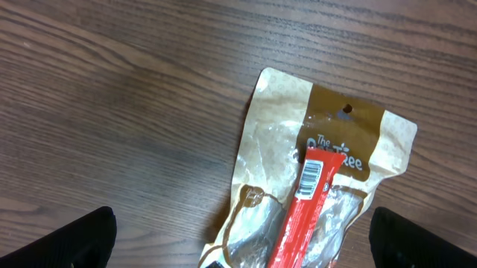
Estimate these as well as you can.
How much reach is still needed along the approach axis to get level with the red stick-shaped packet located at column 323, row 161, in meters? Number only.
0.091

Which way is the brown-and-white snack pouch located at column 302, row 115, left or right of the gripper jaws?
right

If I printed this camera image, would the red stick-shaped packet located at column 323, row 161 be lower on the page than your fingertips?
no

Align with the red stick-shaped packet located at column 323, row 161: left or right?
right

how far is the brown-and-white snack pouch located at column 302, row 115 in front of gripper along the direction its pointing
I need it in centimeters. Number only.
11.5

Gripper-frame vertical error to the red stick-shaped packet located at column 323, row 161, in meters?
0.030 down

